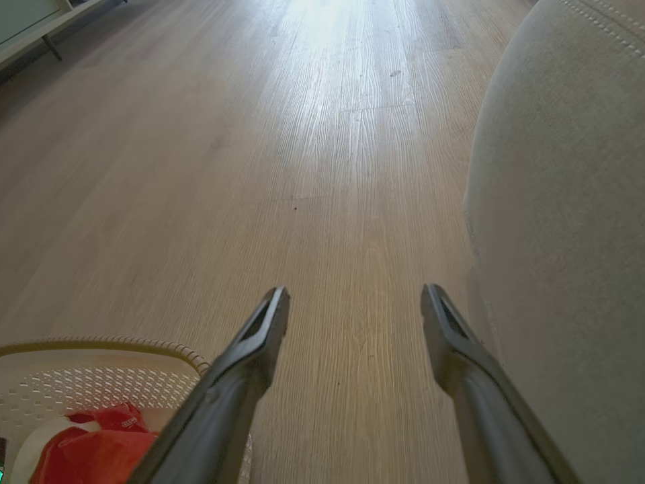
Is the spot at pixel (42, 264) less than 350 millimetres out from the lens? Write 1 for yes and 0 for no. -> 0
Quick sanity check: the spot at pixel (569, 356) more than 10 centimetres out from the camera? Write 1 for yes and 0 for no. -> 1
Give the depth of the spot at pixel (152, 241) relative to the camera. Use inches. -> approximately 24.2 inches
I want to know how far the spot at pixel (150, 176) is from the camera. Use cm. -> approximately 75.3 centimetres
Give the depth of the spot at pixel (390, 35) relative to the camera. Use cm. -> approximately 101.8 centimetres
